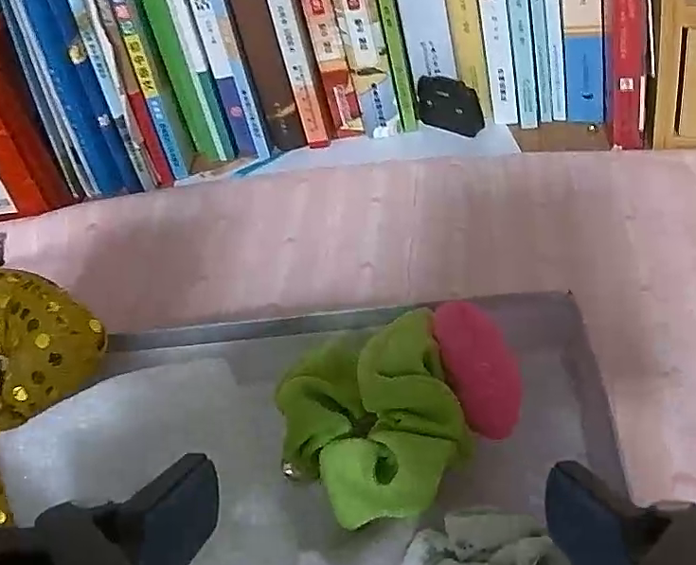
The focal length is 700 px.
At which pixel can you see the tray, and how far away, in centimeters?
(597, 378), 23.3 centimeters

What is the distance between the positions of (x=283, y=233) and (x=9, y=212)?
0.685 feet

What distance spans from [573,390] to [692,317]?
73 mm

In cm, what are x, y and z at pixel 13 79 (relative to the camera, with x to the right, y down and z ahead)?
(-20.8, -12.5, 39.1)

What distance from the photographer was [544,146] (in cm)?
40.4

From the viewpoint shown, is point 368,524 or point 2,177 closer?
point 368,524

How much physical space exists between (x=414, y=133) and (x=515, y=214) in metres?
0.107

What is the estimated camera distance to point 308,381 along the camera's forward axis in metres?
0.232

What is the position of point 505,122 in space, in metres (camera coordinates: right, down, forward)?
(0.096, -0.099, 0.423)

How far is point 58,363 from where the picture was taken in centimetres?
26.7

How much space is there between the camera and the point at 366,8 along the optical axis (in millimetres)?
380

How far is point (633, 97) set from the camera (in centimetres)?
35.6

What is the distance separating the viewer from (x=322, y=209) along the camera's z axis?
0.389 metres

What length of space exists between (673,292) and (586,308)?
0.042m

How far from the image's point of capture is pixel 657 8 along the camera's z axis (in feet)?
1.052

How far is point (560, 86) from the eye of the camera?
40.1 centimetres

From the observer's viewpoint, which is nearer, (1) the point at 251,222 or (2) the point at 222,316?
(2) the point at 222,316

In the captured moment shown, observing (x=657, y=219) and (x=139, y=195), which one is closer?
(x=657, y=219)
